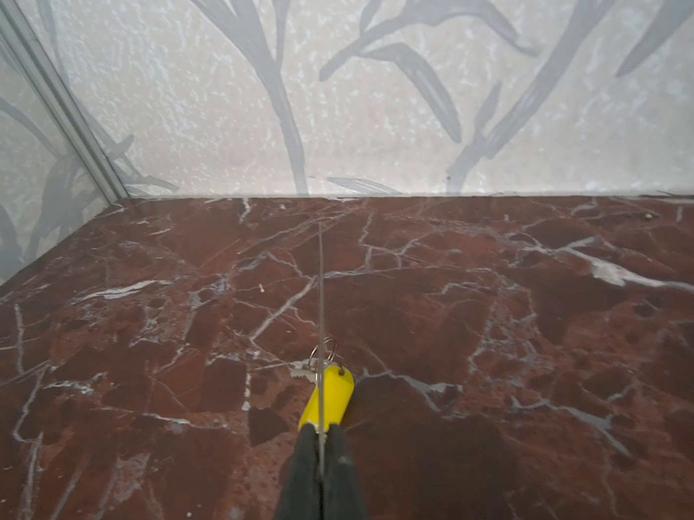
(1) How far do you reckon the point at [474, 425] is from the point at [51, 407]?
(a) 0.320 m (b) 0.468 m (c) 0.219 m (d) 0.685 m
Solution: (a)
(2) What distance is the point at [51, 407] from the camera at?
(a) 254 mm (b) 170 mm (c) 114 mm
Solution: (a)
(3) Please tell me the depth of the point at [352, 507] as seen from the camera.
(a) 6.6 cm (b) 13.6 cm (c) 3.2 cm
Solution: (a)
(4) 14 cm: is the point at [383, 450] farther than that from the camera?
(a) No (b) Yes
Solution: (b)
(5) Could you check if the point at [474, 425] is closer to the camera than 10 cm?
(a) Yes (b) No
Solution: (b)
